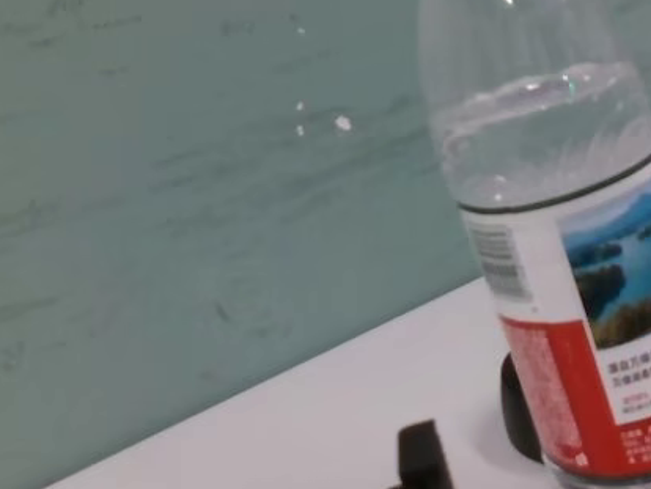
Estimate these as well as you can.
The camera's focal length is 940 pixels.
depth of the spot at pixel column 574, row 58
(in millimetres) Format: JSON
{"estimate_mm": 252}
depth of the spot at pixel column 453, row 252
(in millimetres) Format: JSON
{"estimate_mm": 589}
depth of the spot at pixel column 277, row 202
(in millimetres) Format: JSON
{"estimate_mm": 547}
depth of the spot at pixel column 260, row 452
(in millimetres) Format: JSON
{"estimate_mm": 472}
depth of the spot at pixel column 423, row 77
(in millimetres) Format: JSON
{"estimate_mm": 279}
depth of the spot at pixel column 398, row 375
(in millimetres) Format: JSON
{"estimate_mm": 500}
